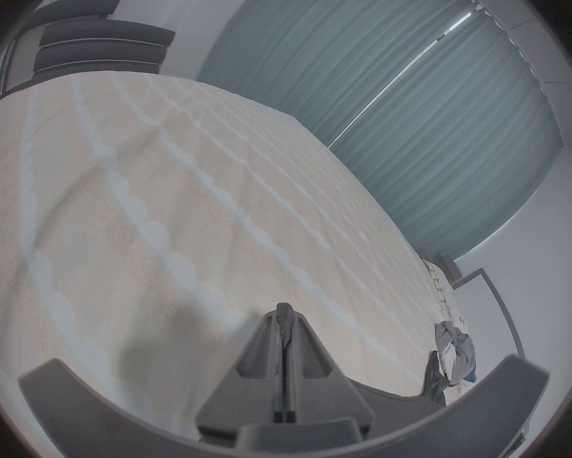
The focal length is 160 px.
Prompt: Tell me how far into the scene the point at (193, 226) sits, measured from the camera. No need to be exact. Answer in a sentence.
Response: The range from the camera to the point at (193, 226) is 12 cm.

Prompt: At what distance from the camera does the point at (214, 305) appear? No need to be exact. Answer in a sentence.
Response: From the lens, the point at (214, 305) is about 10 cm away.

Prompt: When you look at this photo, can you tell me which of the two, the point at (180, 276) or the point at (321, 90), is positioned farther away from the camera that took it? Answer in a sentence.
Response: Of the two, the point at (180, 276) and the point at (321, 90), the farther is the point at (321, 90).

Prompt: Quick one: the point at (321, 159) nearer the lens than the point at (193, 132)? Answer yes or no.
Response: No.

